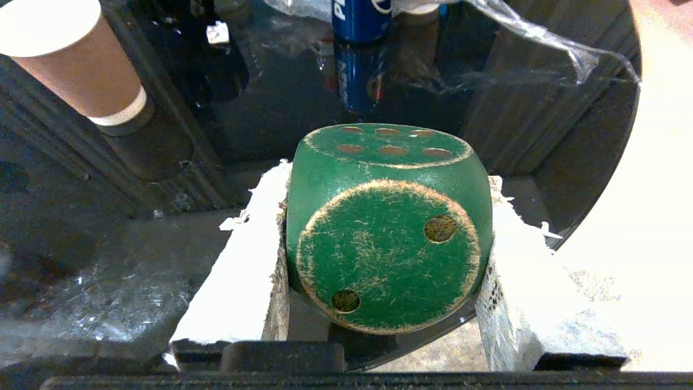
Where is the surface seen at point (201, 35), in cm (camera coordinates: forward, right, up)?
(39.6, -16.7, 18.4)

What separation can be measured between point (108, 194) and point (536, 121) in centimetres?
39.8

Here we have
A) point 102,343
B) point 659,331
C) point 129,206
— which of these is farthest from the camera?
point 659,331

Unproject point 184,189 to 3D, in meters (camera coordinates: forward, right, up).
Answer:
(0.304, -0.142, 0.007)

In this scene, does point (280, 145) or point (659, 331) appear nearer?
point (280, 145)

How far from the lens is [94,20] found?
26.8 cm

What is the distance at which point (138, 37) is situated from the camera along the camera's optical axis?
39.9cm

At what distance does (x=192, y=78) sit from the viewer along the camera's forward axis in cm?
36.7

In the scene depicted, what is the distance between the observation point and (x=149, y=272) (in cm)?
27.0

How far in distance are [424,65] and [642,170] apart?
29.65 inches

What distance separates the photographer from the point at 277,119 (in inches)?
13.34

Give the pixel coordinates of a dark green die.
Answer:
(387, 232)

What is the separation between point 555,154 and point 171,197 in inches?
13.52

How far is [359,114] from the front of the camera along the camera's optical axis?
1.115ft

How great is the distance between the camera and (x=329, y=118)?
1.106 ft

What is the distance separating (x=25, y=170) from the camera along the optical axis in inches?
12.51

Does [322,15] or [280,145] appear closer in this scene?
[280,145]

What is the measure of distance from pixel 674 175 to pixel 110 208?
1085 millimetres
